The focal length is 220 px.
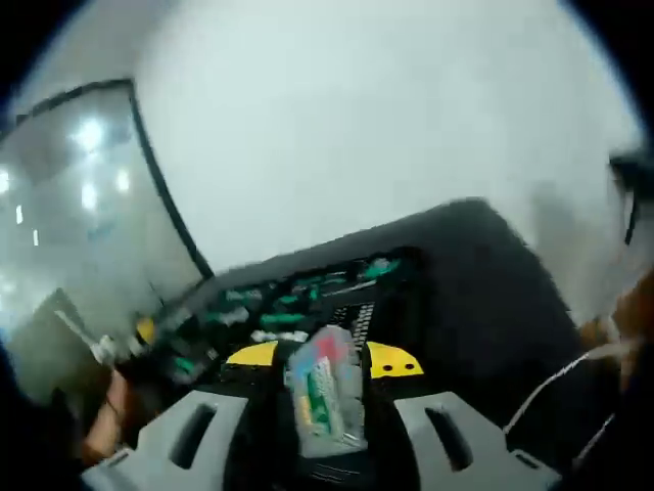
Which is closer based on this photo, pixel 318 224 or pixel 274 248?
pixel 318 224

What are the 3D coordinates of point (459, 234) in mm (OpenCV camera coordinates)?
(244, -18, 341)

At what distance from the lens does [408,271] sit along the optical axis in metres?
0.288

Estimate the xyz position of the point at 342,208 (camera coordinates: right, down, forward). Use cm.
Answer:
(5.0, -10.9, 63.5)

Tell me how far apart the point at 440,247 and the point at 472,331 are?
199 mm

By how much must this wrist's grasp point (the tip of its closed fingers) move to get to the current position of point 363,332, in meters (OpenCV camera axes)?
(0.030, 0.042, 0.095)

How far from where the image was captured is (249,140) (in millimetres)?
635

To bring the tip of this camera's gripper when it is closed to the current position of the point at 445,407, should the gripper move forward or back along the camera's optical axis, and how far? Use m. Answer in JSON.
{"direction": "back", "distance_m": 0.082}

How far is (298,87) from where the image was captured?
19.39 inches

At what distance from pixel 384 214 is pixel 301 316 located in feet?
1.313

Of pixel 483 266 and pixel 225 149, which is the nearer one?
pixel 483 266

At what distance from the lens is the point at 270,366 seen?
7.8 cm

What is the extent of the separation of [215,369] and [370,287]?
0.847 feet

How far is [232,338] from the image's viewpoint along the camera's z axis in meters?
0.311

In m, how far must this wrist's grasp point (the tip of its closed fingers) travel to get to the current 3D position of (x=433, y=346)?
0.107

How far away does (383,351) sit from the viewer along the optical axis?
9.1cm

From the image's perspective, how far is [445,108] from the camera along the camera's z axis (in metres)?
0.391

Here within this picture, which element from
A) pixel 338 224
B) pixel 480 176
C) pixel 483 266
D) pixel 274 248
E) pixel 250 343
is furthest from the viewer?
pixel 274 248

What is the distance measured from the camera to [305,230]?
2.385 ft

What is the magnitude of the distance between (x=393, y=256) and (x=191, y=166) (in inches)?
36.90

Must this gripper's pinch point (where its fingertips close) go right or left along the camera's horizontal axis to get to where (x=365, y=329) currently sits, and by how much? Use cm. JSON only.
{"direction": "right", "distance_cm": 3.3}

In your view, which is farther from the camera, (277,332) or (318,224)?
(318,224)

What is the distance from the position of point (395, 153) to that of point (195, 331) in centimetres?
63.9

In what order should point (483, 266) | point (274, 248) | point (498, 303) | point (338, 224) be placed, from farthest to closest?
point (274, 248) > point (338, 224) > point (483, 266) > point (498, 303)

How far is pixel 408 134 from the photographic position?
1.519ft

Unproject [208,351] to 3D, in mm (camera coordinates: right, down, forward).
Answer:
(-197, 179, 292)

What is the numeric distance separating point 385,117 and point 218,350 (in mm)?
616
